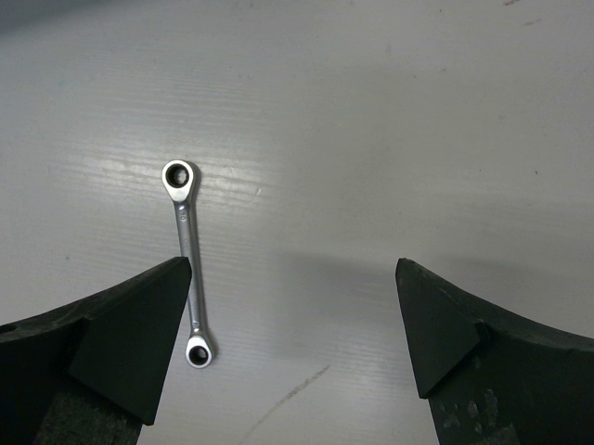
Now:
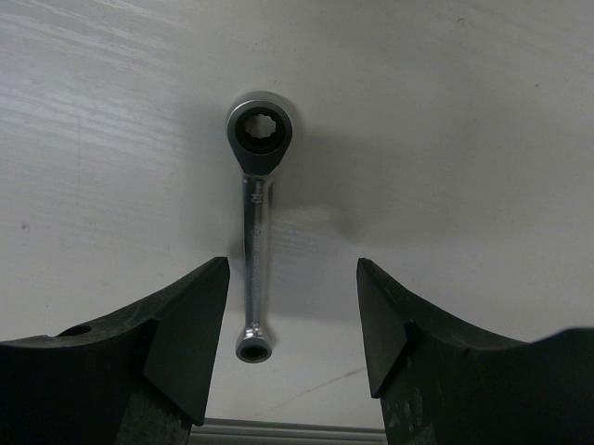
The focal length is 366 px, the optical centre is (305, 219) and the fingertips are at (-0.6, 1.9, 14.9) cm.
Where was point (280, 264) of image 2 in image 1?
[212, 272]
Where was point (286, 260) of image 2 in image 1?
[211, 267]
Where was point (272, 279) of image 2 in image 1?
[207, 285]
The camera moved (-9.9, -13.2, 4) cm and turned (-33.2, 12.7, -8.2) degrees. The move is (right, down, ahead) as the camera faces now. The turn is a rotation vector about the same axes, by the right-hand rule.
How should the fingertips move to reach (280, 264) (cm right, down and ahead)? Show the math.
Match in image 1: (212, 272)
Lens distortion: small
Corrected for the turn = (212, 272) rotated by (33.2, -12.7, 8.2) degrees = (110, 18)
Shift in y = 18 - 264 = -246 px
Pixels from centre = 18 - 219 = -201 px
Depth = (focal length × move down - pixels from centre × move ahead) / shift = (366 × (-13.2) - (-201) × 4) / (-246) = (-4831.2 - (-804)) / (-246) = -4027.2 / (-246) = 16.4 cm
Right of the camera = (x - centre x) × depth / focal length = (280 - 305) × 16.4 / 366 = -1.1 cm
Down from the camera = (y - centre y) × depth / focal length = (264 - 219) × 16.4 / 366 = 2.0 cm
From the fingertips = (right, down, depth) - fingertips = (-1.1, 2.0, 16.4) - (-0.6, 1.9, 14.9) = (-0.5, 0.1, 1.5) cm
Is that point where the fingertips would close? maybe
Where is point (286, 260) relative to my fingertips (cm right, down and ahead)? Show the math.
Match in image 1: (211, 267)
Lens distortion: small
Corrected for the turn = (211, 267) rotated by (33.2, -12.7, 8.2) degrees = (108, 11)
Shift in y = 11 - 260 = -249 px
Pixels from centre = 11 - 219 = -208 px
Depth = (focal length × move down - pixels from centre × move ahead) / shift = (366 × (-13.2) - (-208) × 4) / (-249) = (-4831.2 - (-832)) / (-249) = -3999.2 / (-249) = 16.1 cm
Right of the camera = (x - centre x) × depth / focal length = (286 - 305) × 16.1 / 366 = -0.8 cm
Down from the camera = (y - centre y) × depth / focal length = (260 - 219) × 16.1 / 366 = 1.8 cm
From the fingertips = (right, down, depth) - fingertips = (-0.8, 1.8, 16.1) - (-0.6, 1.9, 14.9) = (-0.2, -0.1, 1.2) cm
Is that point where the fingertips would close? maybe
